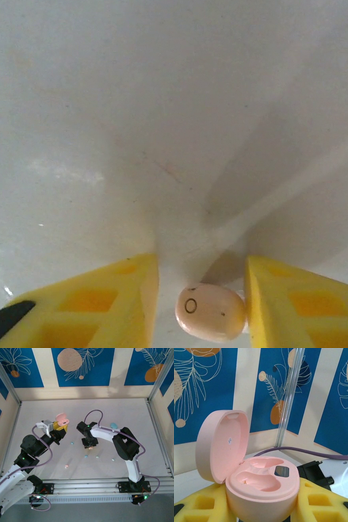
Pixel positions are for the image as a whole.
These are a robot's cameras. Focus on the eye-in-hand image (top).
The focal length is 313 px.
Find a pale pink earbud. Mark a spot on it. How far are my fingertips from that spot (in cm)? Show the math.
Where the fingertips would meet: pixel (202, 269), depth ≈ 9.4 cm
Pale pink earbud: pixel (211, 312), depth ≈ 8.7 cm
Ahead = object depth - fingertip depth = 8.7 - 9.4 = -0.7 cm
Right of the fingertips ≈ 0.3 cm
Down from the fingertips ≈ 1.0 cm
Total distance = √(ahead² + right² + down²) = √((-0.7)² + 0.3² + 1.0²) = 1.3 cm
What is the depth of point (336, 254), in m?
0.10
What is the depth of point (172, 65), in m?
0.07
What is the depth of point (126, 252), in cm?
9.7
